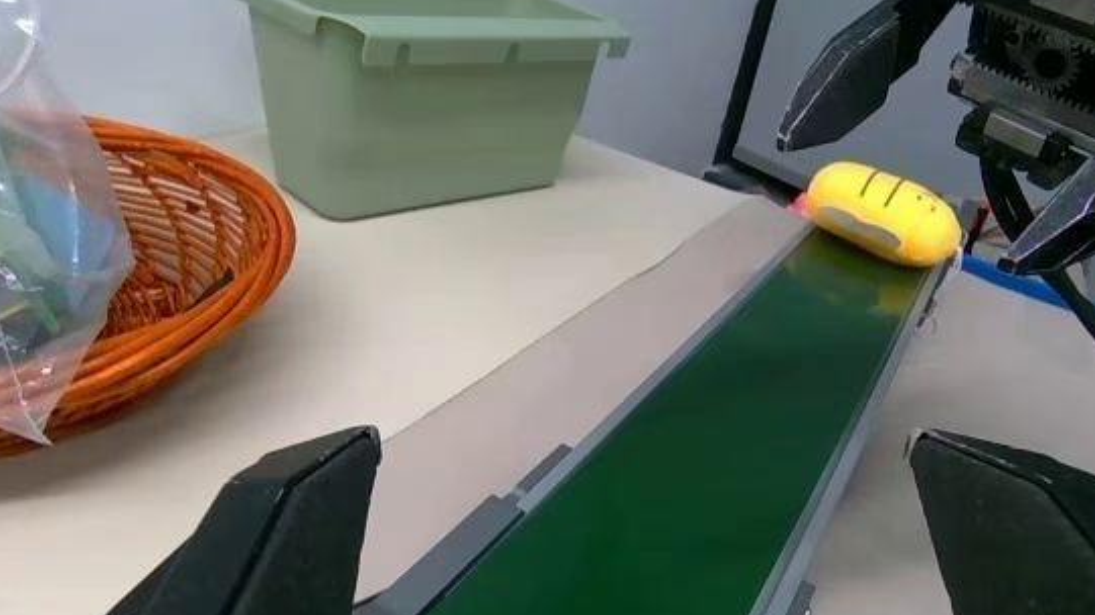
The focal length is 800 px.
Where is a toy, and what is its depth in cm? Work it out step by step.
Location: (885, 213)
Edges: (865, 250), (900, 177)
Span in pixels = sqrt((900 - 865)**2 + (250 - 177)**2) = 81 px
True span ~ 5.2 cm
Depth = focal length * true span / span in pixels = 800 * 5.2 / 81 = 51.4 cm
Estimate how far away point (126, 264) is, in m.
0.335
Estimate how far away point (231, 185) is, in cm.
42.3
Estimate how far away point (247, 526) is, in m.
0.070
